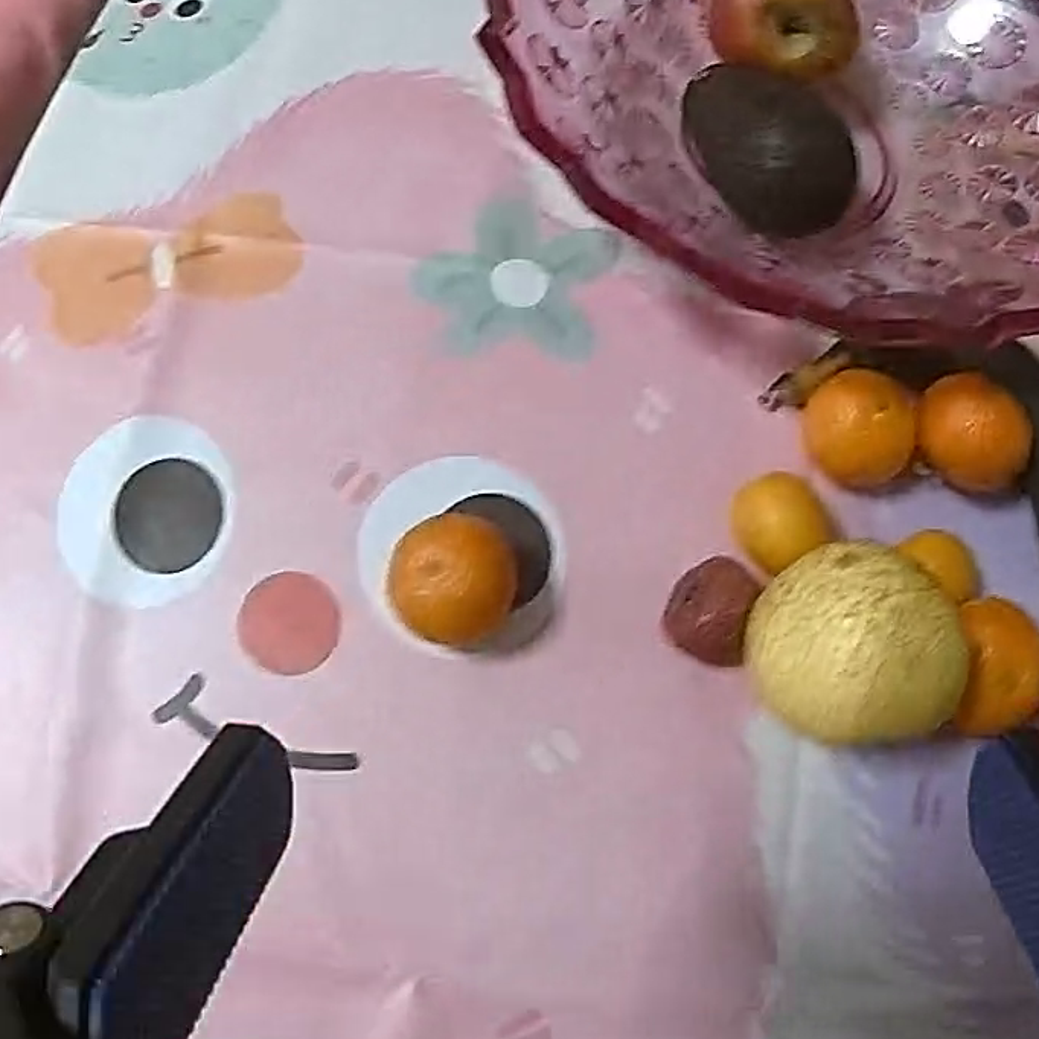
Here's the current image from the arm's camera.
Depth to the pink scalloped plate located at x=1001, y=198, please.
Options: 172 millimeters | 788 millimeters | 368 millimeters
368 millimeters
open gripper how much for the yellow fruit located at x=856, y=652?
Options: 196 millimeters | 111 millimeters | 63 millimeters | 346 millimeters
63 millimeters
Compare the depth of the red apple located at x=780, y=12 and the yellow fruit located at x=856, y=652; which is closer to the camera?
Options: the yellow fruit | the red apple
the yellow fruit
